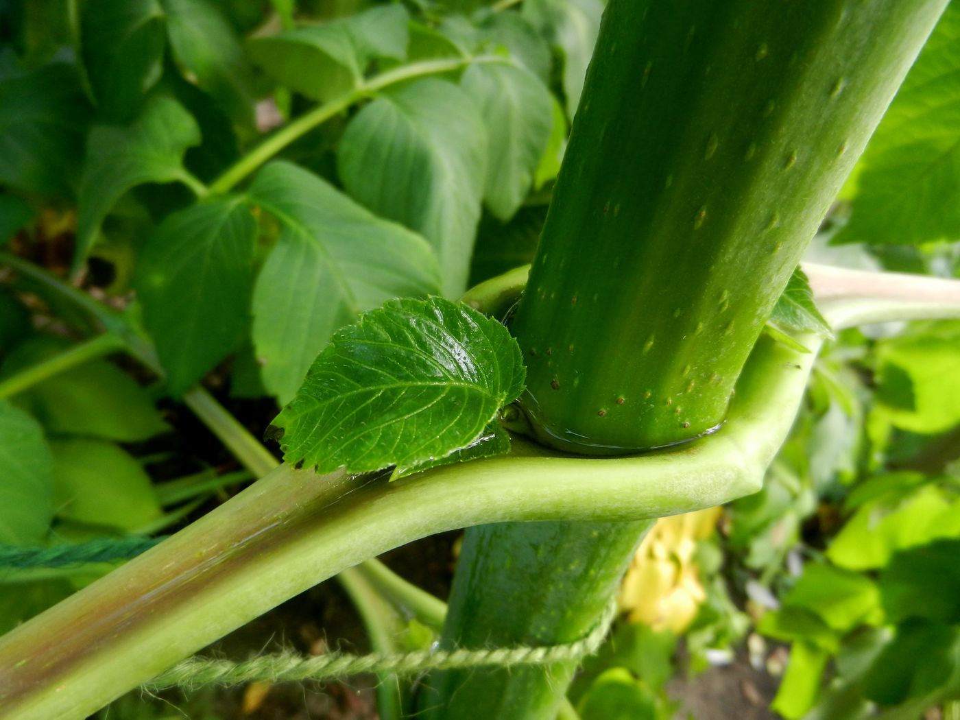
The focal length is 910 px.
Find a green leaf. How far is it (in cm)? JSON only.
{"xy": [402, 388], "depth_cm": 14.3}
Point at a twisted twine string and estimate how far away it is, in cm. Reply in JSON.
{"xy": [374, 660], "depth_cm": 16.6}
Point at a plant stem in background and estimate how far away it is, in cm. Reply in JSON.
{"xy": [333, 110], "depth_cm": 30.9}
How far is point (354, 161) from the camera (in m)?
0.29
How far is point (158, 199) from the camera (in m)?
0.33
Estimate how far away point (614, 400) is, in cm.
14.7
